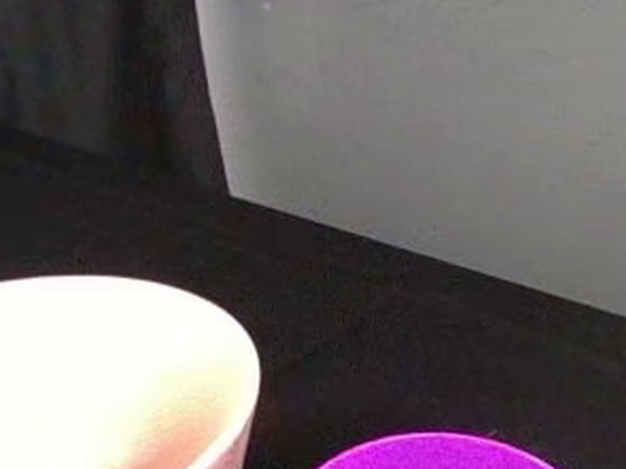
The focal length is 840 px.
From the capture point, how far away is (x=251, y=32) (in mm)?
927

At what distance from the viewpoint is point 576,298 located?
29.73 inches

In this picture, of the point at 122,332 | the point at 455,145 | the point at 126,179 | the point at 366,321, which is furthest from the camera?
the point at 455,145

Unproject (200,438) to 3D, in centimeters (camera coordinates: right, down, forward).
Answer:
(-3.5, 6.4, 26.3)

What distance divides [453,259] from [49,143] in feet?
1.288

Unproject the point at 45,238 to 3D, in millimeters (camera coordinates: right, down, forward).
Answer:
(-161, 3, 519)

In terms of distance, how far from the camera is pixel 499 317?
400mm

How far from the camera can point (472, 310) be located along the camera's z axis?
1.338ft

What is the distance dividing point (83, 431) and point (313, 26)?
646 mm

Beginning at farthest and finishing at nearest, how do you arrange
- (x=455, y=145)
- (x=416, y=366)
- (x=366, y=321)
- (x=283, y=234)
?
(x=455, y=145) > (x=283, y=234) > (x=366, y=321) > (x=416, y=366)

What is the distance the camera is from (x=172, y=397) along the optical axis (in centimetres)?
27.6

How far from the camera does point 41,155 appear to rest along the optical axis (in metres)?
0.662

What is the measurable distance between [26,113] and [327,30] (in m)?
0.326

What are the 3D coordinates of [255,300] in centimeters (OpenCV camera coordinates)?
(-2.9, 3.4, 43.4)

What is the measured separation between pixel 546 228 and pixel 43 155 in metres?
0.433

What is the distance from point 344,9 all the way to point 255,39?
13.3 cm

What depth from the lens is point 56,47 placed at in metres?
0.887

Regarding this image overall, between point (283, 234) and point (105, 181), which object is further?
point (105, 181)

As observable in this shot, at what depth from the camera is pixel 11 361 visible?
11.04 inches

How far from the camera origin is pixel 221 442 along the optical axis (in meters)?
0.202

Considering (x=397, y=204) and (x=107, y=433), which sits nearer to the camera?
(x=107, y=433)

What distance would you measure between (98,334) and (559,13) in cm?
53.6

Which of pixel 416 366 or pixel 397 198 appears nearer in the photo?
pixel 416 366
